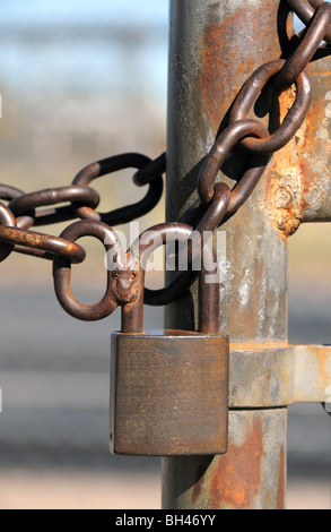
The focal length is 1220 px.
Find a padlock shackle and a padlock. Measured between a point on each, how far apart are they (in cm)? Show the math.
Padlock shackle: at (205, 276), depth ~ 51.8 cm
Padlock: at (172, 388), depth ~ 51.0 cm
Difference across the image ~ 4.9 cm
Depth difference = 51.8 - 51.0 = 0.8 cm
Straight-line distance = sqrt(difference across the image**2 + depth difference**2) = sqrt(4.9**2 + 0.8**2) = 5.0 cm
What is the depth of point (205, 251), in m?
0.51
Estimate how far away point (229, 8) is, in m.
0.53
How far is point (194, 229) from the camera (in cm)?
51.1
